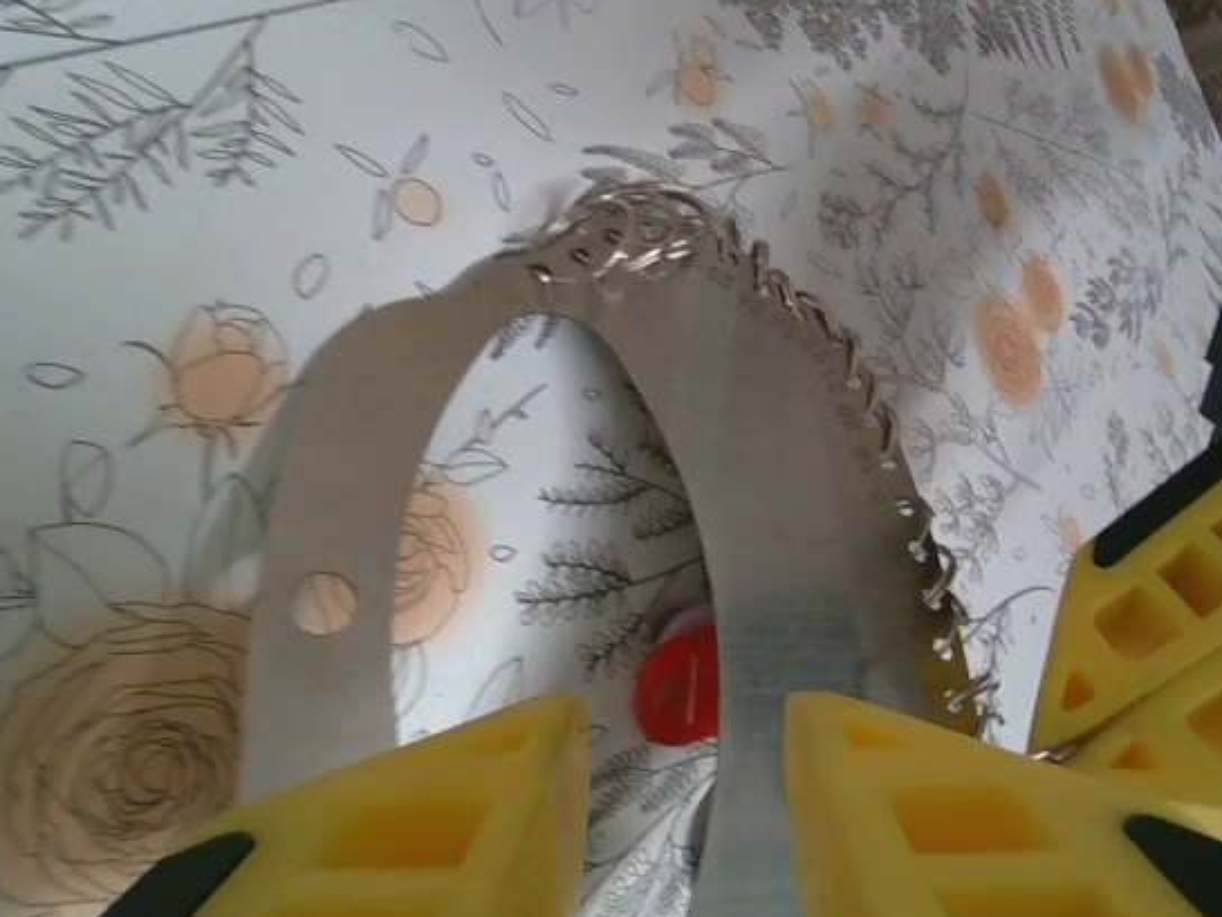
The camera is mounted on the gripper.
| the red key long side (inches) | 1.0 |
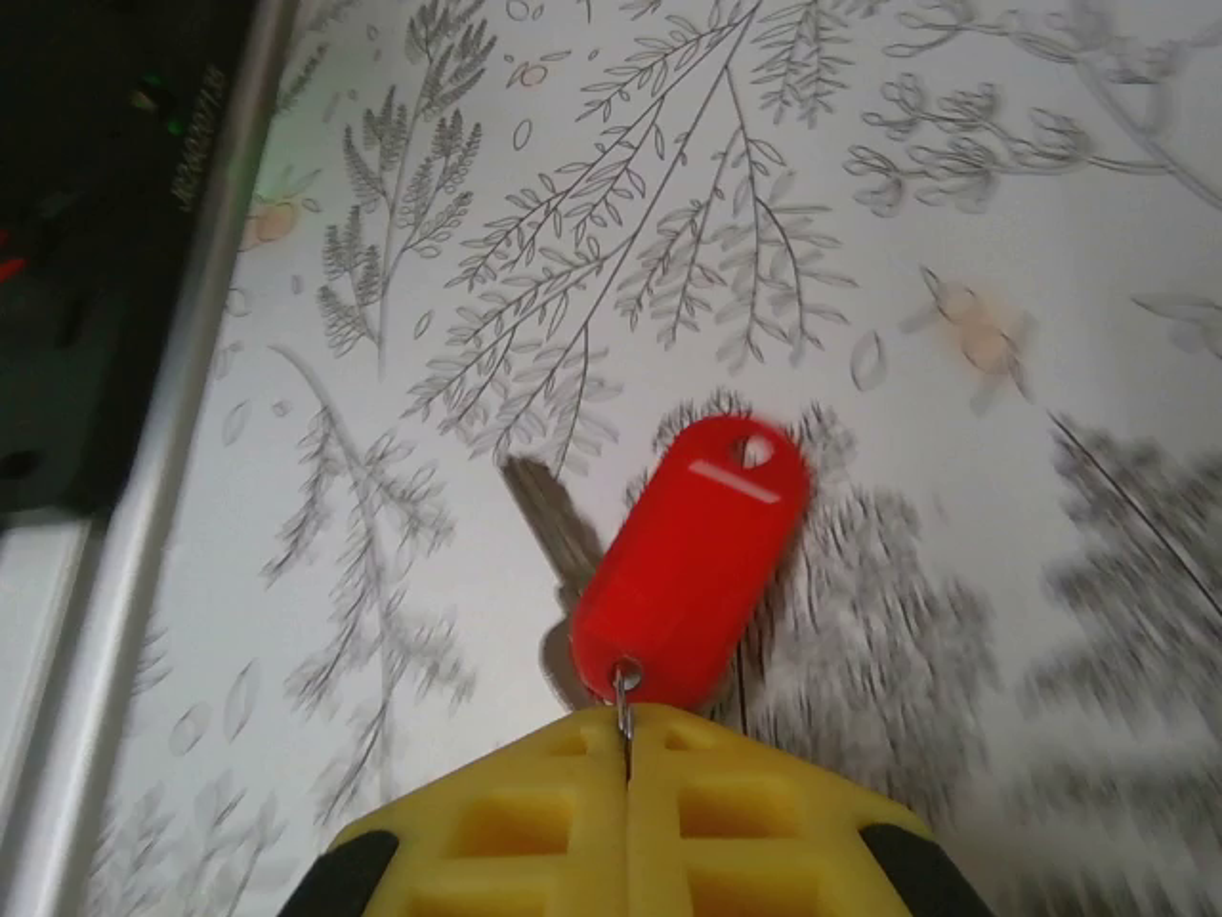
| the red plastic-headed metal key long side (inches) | 1.6 |
